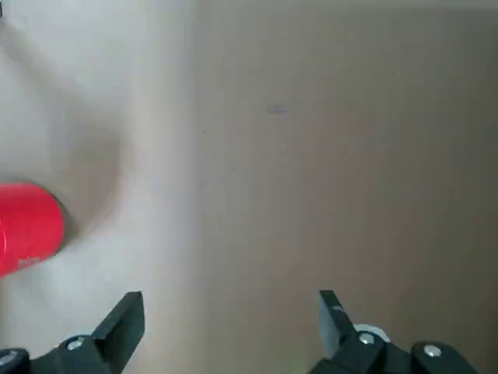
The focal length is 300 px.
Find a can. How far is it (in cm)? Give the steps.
Location: (32, 216)
Opposite edges: (32, 184), (32, 264)
Size in the image = 264 - 184 = 80 px
True size ≈ 17.0 cm
Depth = focal length · true size / size in the image = 300 · 17.0 / 80 = 63.8 cm
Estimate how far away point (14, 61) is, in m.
0.648
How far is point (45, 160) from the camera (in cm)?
66.1
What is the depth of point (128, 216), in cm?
66.7
